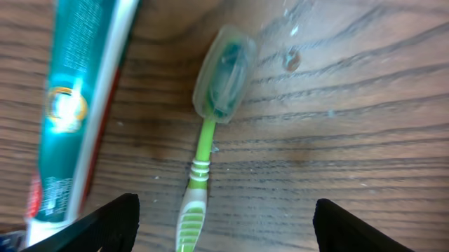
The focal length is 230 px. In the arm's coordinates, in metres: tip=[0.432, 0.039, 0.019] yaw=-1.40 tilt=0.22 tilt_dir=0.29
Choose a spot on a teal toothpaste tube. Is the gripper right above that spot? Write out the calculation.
Teal toothpaste tube: pixel (92, 21)
Spot straight below the gripper: (225, 180)
Gap right in the picture ≈ -0.053 m
Gap up in the picture ≈ 0.075 m
Picture right, in the arm's axes = (cos(yaw), sin(yaw)) = (cos(-1.40), sin(-1.40)) = (0.170, -0.985)
Picture up, in the arm's axes = (-sin(yaw), cos(yaw)) = (0.985, 0.170)
Move = gap right × picture right + gap up × picture up = -0.053 × (0.170, -0.985) + 0.075 × (0.985, 0.170) = (0.065, 0.065) m
New position = tip + move = (0.432, 0.039) + (0.065, 0.065) = (0.497, 0.104) m
Length of the move = √(0.065² + 0.065²) = 0.092 m
Lined up (within 0.02 m)? 0.092 ≥ 0.02, so no
